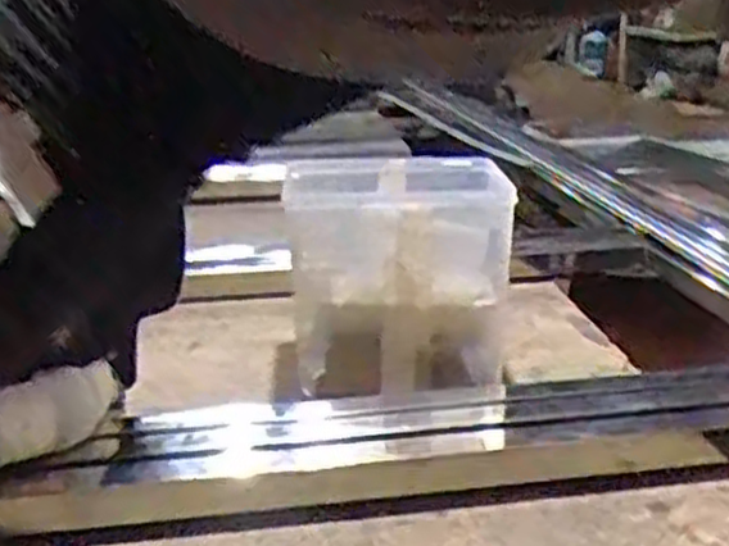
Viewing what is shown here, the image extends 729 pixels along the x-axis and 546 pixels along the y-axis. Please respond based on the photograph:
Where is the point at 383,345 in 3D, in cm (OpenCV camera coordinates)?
(1.4, 5.3, 71.7)

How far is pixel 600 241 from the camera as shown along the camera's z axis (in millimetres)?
1006

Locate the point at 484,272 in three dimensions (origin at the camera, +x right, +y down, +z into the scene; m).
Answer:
(0.087, 0.000, 0.707)

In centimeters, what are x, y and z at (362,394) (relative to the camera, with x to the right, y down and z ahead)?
(-0.1, 8.8, 71.0)

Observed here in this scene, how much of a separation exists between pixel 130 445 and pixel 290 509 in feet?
0.347

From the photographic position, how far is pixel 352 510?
554 millimetres

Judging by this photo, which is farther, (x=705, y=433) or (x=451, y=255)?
(x=451, y=255)

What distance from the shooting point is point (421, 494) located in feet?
1.856

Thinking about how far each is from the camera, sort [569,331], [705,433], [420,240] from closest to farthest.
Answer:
[705,433] < [420,240] < [569,331]

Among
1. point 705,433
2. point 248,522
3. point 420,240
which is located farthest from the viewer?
point 420,240

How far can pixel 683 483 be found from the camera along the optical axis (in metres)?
0.587

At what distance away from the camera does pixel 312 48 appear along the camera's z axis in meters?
0.370

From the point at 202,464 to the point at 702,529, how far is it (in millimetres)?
287

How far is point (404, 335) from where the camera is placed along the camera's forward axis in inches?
28.16

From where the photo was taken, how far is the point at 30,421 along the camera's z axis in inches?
21.47

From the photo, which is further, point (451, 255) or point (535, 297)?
point (535, 297)

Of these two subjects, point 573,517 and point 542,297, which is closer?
point 573,517

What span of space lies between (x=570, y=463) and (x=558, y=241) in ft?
1.316

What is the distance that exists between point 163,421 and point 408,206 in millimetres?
216

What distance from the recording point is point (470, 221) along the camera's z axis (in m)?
0.695

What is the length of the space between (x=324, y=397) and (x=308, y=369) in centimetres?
3.4

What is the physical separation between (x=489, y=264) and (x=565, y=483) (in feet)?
0.602

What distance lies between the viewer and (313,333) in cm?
74.6
